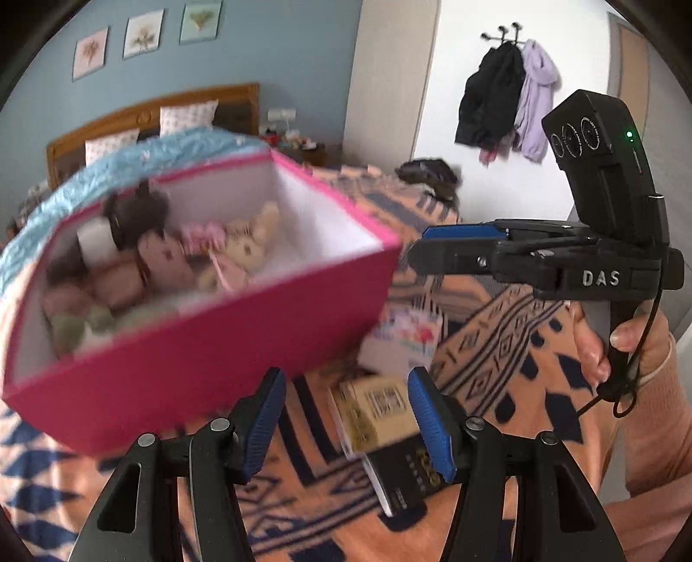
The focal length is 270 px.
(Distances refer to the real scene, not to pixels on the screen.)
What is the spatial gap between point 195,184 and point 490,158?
147.2 cm

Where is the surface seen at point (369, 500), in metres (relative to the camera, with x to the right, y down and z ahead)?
(0.014, 0.128, 0.141)

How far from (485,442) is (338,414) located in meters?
0.119

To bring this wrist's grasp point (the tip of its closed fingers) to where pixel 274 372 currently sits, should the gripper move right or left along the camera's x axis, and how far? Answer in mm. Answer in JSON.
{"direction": "left", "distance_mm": 31}

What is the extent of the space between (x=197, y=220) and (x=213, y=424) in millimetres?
281

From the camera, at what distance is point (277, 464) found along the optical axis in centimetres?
15.1

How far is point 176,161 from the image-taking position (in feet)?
3.361

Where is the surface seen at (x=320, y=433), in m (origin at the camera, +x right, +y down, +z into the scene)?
(-0.020, 0.091, 0.172)

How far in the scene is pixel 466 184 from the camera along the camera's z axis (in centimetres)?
137.8

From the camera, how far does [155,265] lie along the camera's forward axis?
0.198m

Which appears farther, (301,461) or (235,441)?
(301,461)

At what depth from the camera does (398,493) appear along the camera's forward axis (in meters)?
0.130

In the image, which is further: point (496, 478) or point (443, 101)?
point (443, 101)

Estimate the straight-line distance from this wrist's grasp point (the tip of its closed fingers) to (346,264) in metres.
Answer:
0.058

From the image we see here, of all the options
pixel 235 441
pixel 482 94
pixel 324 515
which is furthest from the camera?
pixel 482 94

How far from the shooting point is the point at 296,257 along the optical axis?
0.975ft

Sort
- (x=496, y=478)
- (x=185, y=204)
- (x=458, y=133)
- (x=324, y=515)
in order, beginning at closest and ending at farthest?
(x=496, y=478), (x=324, y=515), (x=185, y=204), (x=458, y=133)

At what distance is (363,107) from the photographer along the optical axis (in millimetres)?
1744

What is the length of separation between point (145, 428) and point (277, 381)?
123 millimetres

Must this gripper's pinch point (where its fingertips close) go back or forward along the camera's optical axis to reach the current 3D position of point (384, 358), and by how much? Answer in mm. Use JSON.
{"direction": "forward", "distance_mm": 58}

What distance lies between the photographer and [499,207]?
1.259 m

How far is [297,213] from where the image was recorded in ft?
0.900

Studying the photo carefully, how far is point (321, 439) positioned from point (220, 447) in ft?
0.388

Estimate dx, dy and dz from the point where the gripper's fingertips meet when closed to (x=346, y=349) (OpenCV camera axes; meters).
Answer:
(-0.001, 0.002, 0.086)

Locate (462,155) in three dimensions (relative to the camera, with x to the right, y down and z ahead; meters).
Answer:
(0.690, -0.896, 1.314)

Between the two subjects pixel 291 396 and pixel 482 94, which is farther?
pixel 482 94

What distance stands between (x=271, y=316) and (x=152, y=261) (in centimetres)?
16.1
